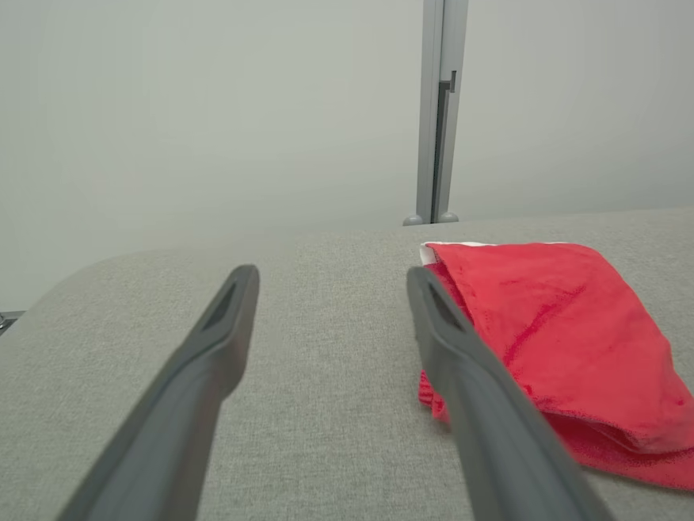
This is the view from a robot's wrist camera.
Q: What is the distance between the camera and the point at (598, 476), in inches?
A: 8.2 in
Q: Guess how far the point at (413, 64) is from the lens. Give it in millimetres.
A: 640 mm
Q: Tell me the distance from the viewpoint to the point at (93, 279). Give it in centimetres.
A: 45.4 cm
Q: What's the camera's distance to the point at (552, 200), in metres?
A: 0.780 m
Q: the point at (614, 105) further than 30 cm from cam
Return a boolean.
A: True
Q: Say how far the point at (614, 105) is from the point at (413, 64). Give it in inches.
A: 14.8 in
